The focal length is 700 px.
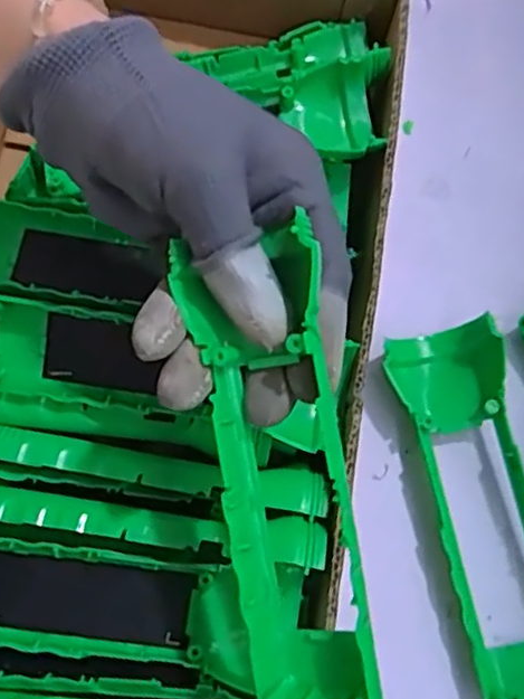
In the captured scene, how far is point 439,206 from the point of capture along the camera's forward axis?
35.9cm

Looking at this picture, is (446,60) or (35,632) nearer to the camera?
(35,632)

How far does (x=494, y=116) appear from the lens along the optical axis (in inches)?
14.28

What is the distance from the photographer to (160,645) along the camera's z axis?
298 millimetres

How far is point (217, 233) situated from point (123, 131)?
4.1 cm

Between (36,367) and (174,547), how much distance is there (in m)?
0.104

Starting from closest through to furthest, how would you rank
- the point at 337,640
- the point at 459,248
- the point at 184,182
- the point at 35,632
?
1. the point at 184,182
2. the point at 337,640
3. the point at 35,632
4. the point at 459,248

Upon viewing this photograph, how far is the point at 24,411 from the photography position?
12.60 inches

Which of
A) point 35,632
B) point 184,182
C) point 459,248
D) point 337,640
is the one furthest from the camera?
point 459,248

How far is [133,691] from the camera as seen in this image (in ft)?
0.947

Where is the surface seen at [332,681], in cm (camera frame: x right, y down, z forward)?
(2.4, 11.3, 23.7)

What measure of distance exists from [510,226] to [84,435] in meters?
0.230

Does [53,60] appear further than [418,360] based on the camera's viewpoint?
No

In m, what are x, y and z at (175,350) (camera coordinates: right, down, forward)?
(-0.028, 0.000, 0.232)

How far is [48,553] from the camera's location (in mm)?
302

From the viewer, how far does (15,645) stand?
0.956ft

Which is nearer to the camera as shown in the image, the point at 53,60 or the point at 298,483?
the point at 53,60

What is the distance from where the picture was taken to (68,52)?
8.62 inches

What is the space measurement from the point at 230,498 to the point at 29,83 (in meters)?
0.149

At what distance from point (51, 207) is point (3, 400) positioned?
92 mm

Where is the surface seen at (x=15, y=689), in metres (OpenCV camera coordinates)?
(-0.101, 0.139, 0.291)

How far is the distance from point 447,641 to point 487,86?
27.7 centimetres

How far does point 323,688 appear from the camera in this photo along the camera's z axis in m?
0.238
